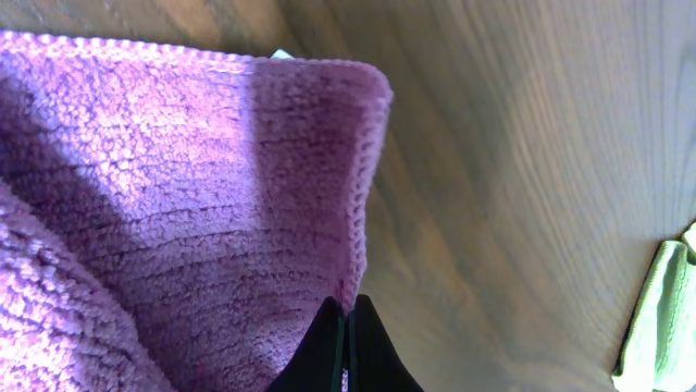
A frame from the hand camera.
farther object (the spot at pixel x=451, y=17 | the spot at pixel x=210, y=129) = spot at pixel x=451, y=17
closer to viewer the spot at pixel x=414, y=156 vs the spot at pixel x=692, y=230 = spot at pixel x=414, y=156
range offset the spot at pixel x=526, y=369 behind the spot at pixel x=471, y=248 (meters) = 0.068
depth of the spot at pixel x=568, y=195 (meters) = 0.206
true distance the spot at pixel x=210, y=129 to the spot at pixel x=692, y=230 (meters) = 0.483
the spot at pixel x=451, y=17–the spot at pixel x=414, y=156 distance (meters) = 0.051
